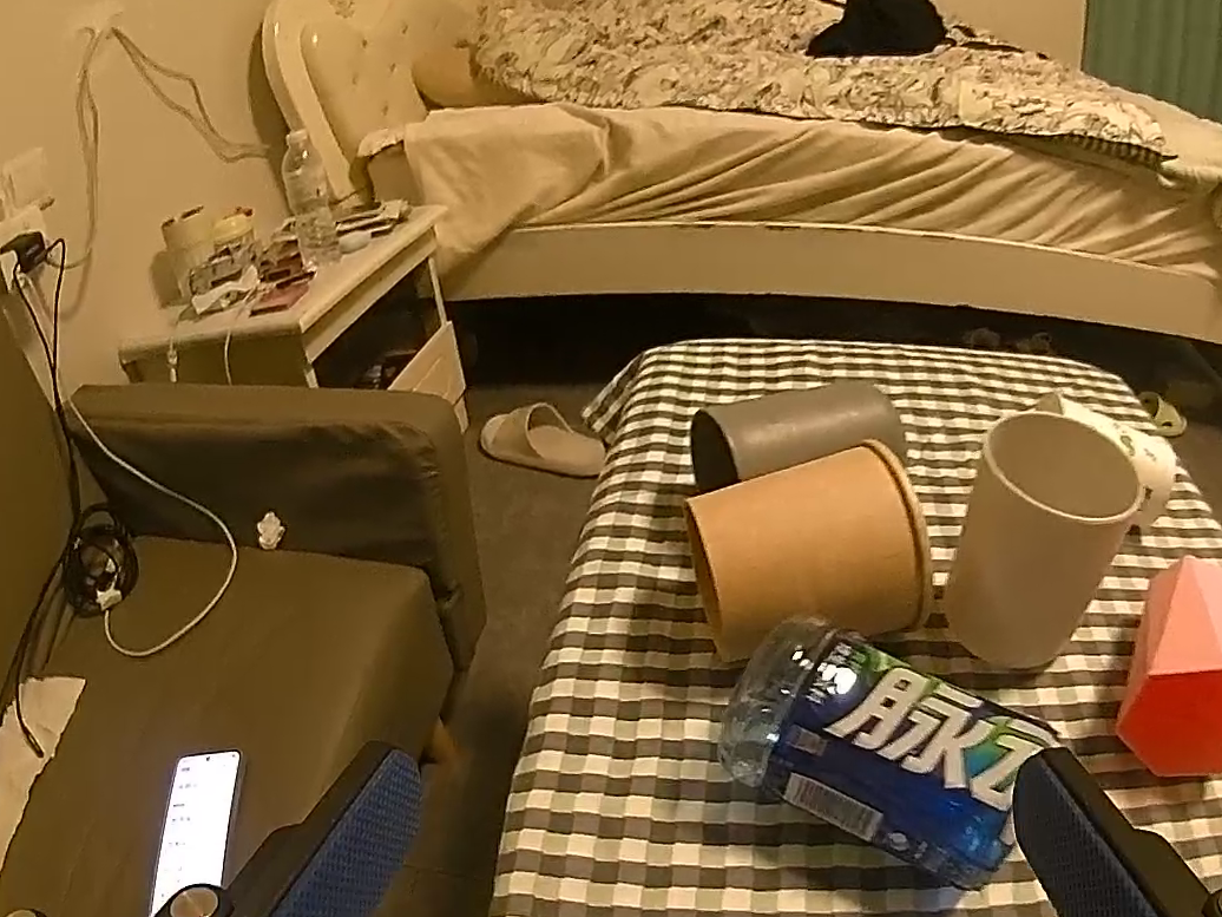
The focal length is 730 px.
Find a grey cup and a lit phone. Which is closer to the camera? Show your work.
Grey cup: pixel (802, 430), depth ~ 35.2 cm
Lit phone: pixel (198, 829), depth ~ 43.3 cm
Comparison: 35.2 < 43.3
Closer to the camera: grey cup
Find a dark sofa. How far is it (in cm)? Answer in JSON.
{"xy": [189, 682], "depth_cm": 54.6}
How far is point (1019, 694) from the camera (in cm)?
30.8
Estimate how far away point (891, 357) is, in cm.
53.7
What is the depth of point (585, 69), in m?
1.235
